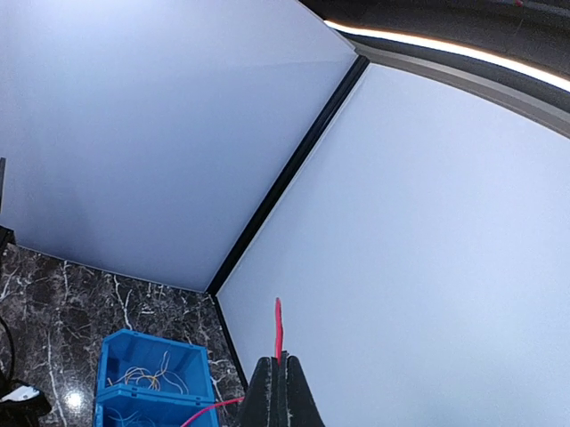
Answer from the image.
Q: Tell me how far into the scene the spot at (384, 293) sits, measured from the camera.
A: Around 23.1 inches
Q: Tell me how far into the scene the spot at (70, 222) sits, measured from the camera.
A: Around 29.3 inches
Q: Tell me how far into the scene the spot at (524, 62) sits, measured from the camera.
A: Around 59.6 inches
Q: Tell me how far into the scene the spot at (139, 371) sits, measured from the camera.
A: Around 24.1 inches
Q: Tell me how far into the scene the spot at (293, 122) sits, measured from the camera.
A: Around 34.4 inches
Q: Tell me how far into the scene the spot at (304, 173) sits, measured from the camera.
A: Around 35.8 inches
